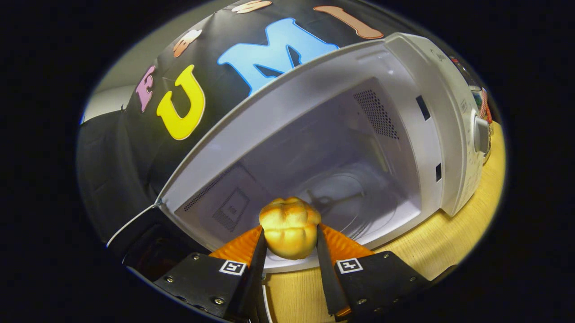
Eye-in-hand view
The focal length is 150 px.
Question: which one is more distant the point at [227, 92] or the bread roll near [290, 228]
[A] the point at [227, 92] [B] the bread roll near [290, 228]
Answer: A

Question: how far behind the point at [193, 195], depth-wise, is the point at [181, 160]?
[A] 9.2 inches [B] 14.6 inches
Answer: B

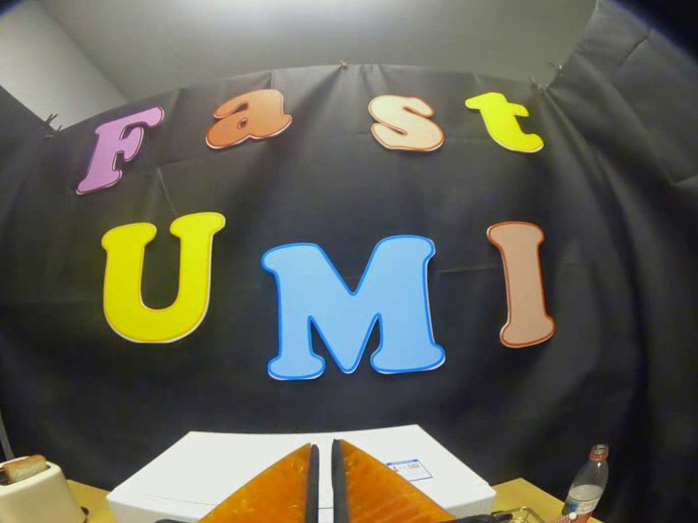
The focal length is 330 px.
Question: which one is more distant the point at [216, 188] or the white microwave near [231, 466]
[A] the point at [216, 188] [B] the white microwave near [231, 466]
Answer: A

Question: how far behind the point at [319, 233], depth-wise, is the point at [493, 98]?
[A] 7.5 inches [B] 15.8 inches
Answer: A

